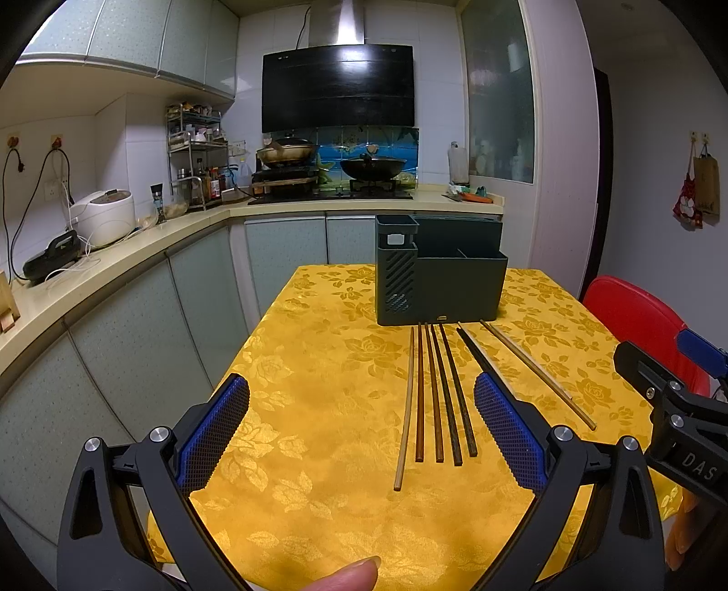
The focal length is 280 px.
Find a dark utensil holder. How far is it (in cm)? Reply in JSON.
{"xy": [441, 269], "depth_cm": 39.9}
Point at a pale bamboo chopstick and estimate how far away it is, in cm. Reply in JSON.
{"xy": [410, 372], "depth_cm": 33.7}
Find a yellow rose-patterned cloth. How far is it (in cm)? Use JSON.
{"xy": [299, 499], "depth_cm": 18.8}
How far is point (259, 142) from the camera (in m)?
1.418
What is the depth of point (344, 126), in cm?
129.2
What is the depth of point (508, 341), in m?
0.385
